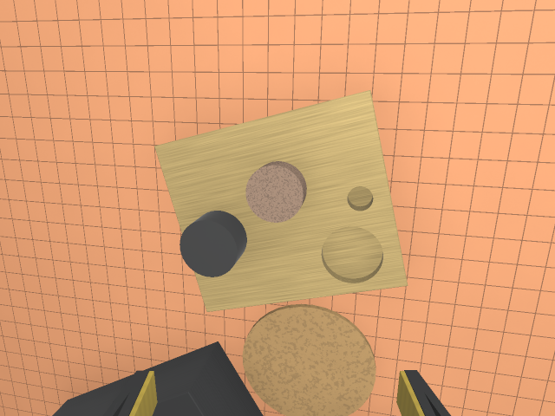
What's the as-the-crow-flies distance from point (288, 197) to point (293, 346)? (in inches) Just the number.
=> 4.8
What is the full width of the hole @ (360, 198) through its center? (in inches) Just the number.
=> 0.6
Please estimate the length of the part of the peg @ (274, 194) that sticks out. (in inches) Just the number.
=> 0.6
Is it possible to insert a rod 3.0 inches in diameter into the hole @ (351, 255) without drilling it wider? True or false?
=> False
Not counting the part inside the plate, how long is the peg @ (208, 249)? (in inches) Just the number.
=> 0.8
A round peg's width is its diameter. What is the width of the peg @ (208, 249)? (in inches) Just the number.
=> 1.4
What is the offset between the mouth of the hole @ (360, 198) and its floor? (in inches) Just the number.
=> 0.4
